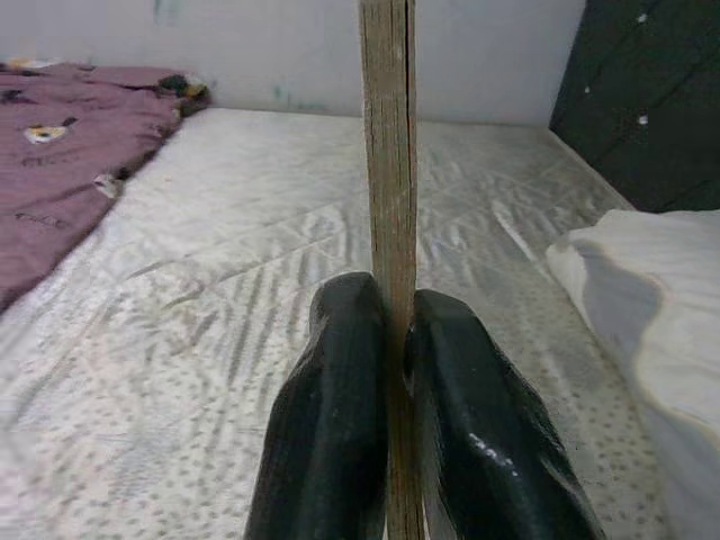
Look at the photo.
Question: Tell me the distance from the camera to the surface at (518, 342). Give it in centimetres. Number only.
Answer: 64.1

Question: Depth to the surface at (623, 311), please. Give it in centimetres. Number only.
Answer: 57.6

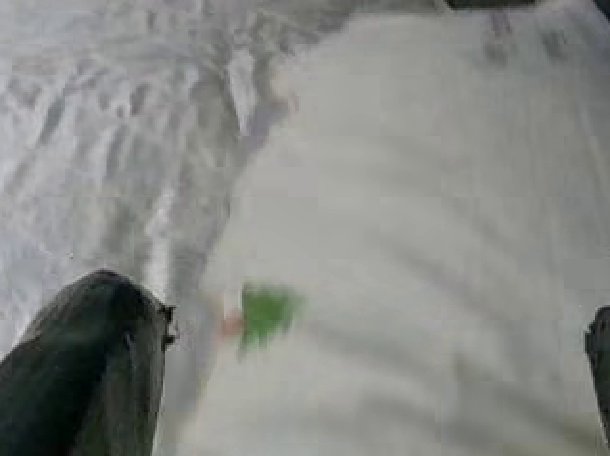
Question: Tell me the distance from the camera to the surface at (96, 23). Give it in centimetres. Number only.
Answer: 104.2

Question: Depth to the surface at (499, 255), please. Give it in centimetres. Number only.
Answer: 34.5

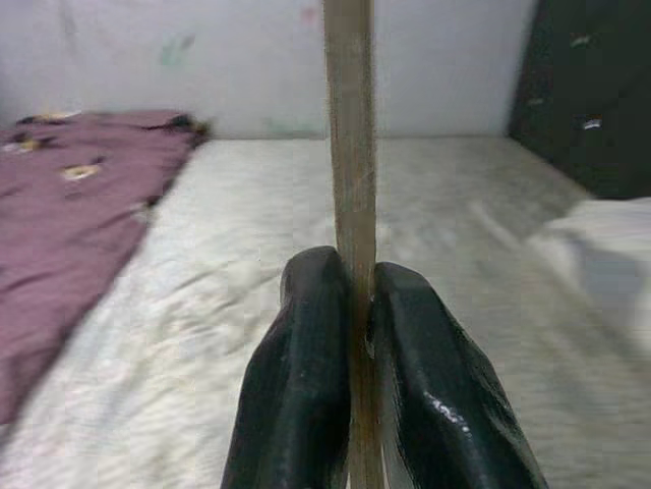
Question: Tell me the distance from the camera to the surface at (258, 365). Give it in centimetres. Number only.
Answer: 6.7

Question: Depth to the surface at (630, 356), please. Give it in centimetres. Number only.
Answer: 58.5

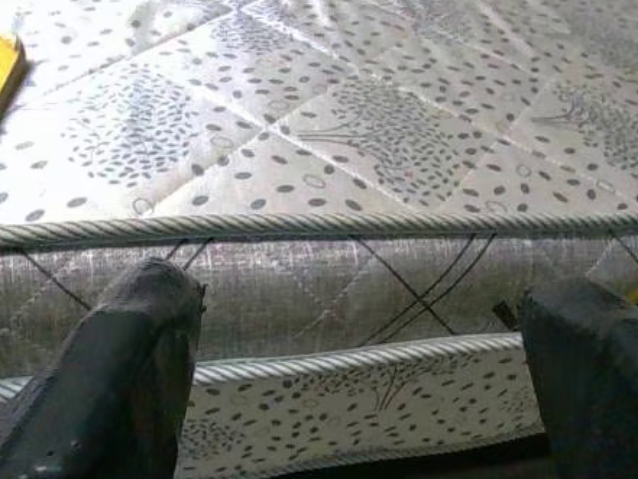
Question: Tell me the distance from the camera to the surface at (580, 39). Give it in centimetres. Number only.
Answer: 49.1

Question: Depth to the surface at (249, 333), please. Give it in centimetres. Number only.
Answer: 27.2

